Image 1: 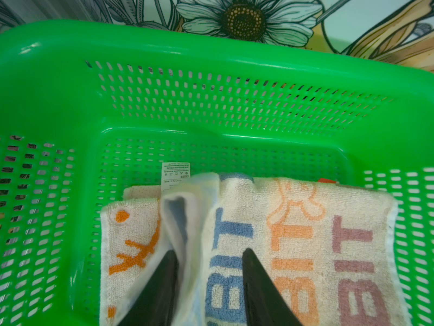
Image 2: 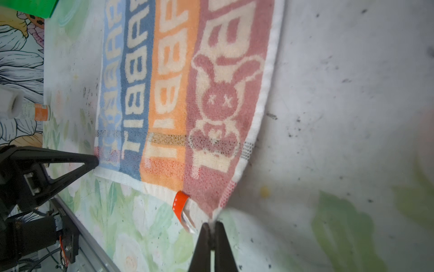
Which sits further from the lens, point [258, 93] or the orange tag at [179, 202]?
The orange tag at [179, 202]
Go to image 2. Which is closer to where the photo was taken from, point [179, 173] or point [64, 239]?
Point [179, 173]
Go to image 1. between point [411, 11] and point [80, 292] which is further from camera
Point [80, 292]
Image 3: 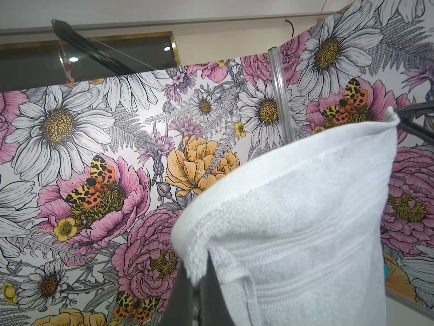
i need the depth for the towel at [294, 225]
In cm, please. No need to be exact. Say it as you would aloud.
Twelve centimetres
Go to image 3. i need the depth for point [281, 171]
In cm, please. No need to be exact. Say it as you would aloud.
Eleven centimetres
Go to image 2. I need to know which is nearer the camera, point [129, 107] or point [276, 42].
Point [276, 42]
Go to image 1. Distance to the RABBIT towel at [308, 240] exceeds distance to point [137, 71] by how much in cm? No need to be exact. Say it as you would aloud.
Five centimetres
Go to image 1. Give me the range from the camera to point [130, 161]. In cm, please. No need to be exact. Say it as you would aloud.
Nineteen centimetres
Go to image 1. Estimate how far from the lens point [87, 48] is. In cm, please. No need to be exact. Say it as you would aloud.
Eleven centimetres
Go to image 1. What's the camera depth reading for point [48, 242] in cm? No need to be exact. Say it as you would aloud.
Fifteen centimetres
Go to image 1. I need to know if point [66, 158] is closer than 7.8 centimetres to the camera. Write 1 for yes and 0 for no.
0
